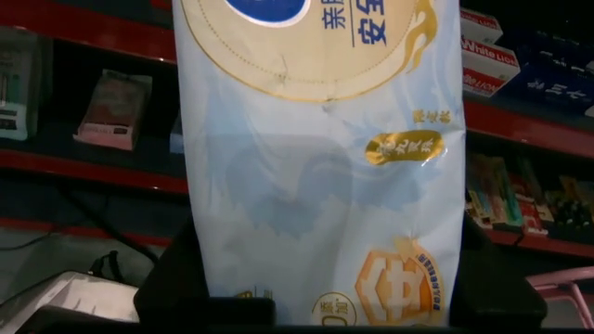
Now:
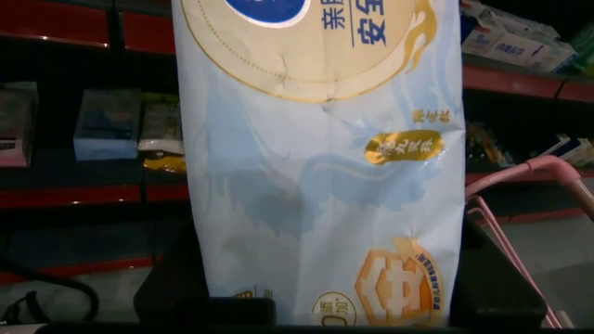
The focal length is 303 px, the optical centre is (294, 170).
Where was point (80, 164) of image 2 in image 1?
[170, 156]
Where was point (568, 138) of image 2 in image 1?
out of view
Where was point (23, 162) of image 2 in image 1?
[130, 147]
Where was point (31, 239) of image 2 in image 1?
[122, 206]
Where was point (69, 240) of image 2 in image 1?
[149, 213]
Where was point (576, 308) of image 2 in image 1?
out of view
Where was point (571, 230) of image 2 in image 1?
out of view
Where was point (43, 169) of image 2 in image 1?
[142, 155]
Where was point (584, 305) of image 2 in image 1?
out of view
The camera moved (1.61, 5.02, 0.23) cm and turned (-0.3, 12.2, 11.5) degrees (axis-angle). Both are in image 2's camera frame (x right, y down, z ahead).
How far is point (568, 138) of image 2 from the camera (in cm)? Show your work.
Match in image 1: out of view, so can't triangulate
Depth ≈ 104.2 cm
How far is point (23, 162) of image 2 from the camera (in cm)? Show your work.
Match in image 1: (130, 147)
Lens distortion: small
With the camera's turn undone = (130, 147) rotated by (0.3, -12.2, -11.5) degrees = (33, 187)
Shift in y = 187 - 162 = 25 px
Pixels from centre = 187 - 170 = 17 px
Depth = (focal length * move down - pixels from centre * move ahead) / shift = (303 * 5.02 - 17 * 0.23) / 25 = (1521.06 - 3.91) / 25 = 1517.15 / 25 = 60.7 cm
